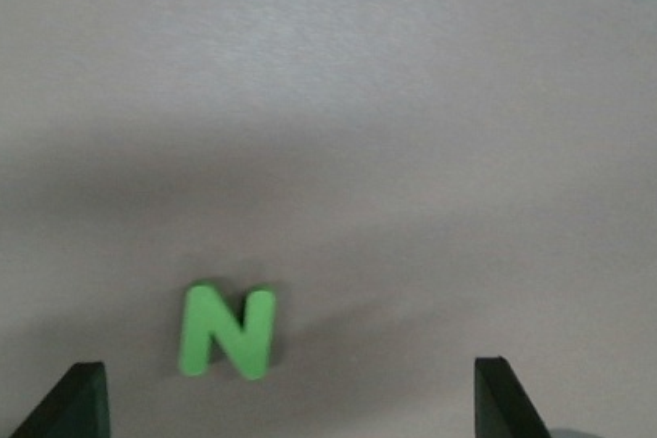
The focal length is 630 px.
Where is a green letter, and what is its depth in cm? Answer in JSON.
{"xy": [245, 342], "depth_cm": 20.2}
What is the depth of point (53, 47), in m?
0.19
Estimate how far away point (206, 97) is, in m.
0.20
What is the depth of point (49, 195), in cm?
19.6
